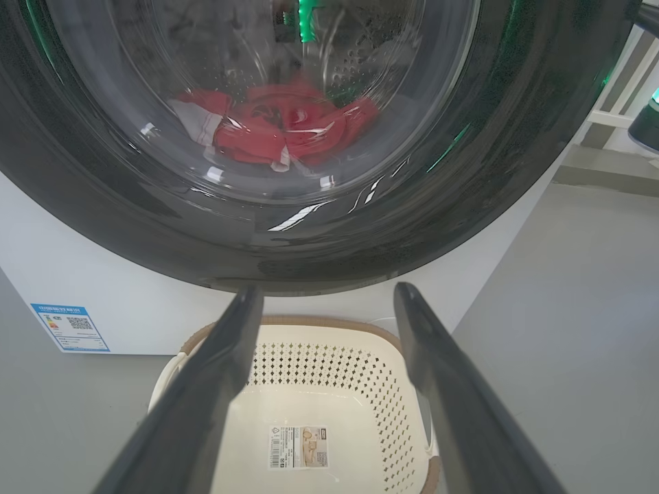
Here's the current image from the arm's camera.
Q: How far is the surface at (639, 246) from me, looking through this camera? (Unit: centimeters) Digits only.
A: 103.3
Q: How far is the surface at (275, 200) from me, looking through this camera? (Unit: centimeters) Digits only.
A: 34.1
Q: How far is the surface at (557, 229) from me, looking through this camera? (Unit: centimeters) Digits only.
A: 103.7
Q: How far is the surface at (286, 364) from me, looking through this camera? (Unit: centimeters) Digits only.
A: 49.6
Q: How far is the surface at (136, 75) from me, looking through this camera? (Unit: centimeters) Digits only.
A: 33.4
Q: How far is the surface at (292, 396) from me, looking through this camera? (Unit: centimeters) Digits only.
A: 50.9
